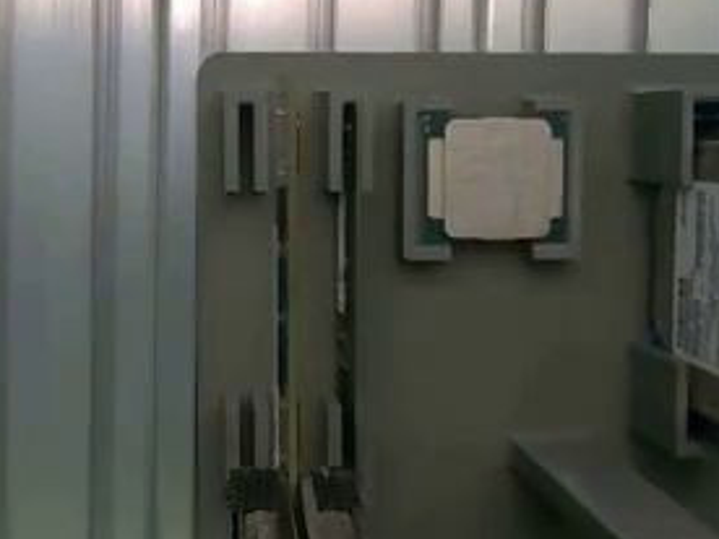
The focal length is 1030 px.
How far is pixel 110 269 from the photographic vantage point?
37.6cm

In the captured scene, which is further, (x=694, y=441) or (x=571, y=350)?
(x=571, y=350)

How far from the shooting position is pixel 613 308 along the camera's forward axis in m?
0.399

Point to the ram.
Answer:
(285,292)

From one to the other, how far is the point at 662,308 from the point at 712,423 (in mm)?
45

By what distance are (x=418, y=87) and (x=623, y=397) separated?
140 millimetres

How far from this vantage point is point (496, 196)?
374 millimetres

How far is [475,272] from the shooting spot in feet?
1.275

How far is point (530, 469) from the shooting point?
0.385 meters

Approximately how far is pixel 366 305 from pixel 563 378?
0.261ft

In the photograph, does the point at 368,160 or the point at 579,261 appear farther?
the point at 579,261

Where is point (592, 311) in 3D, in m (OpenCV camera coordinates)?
(0.085, 0.015, 0.398)

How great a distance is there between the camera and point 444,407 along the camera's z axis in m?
0.393

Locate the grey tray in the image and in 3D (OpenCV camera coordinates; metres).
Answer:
(451, 384), at (0.033, 0.042, 0.393)

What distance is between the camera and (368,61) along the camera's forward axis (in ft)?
1.228

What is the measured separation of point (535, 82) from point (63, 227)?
18.2 centimetres

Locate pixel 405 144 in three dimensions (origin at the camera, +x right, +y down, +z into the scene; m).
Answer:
(0.016, -0.045, 0.370)

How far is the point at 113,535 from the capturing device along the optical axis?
38.8cm
